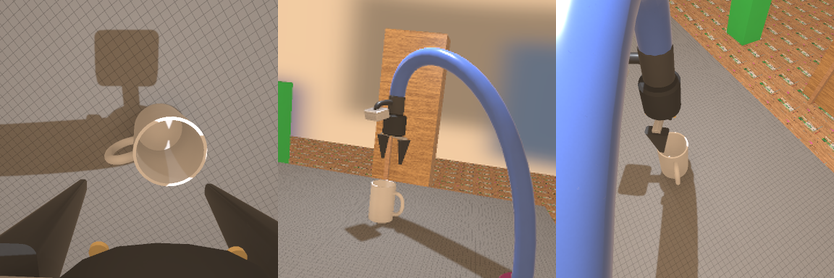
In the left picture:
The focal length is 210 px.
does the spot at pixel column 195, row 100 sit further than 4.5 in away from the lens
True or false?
True.
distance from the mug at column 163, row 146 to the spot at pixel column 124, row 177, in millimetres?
It's about 76 mm.
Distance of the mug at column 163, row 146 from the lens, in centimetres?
That's 29.6 cm.
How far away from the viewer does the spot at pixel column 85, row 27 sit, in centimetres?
Roughly 25.6 cm from the viewpoint.
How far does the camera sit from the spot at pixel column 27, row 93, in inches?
The spot at pixel column 27, row 93 sits about 10.9 in away.
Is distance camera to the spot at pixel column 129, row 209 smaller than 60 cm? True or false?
True.
